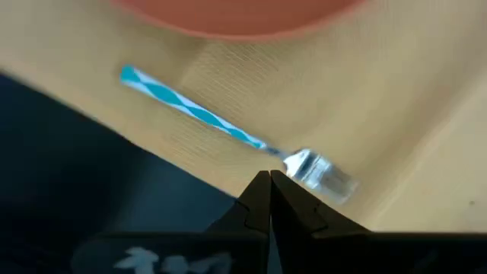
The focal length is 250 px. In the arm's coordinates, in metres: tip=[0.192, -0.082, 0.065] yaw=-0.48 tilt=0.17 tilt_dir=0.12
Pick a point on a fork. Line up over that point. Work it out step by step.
Fork: pixel (221, 125)
Where the gripper would land: (246, 140)
Offset right in the image ≈ -0.017 m
Offset up in the image ≈ 0.011 m
Image right, in the arm's axes = (cos(yaw), sin(yaw)) = (cos(-0.48), sin(-0.48)) = (0.887, -0.462)
Image up, in the arm's axes = (-sin(yaw), cos(yaw)) = (0.462, 0.887)
Move = offset right × image right + offset up × image up = -0.017 × (0.887, -0.462) + 0.011 × (0.462, 0.887) = (-0.010, 0.018) m
New position = tip + move = (0.192, -0.082) + (-0.010, 0.018) = (0.182, -0.064) m
Length of the move = √((-0.010)² + 0.018²) = 0.021 m
Lined up before moving (within 0.02 m)? 0.021 ≥ 0.02, so no
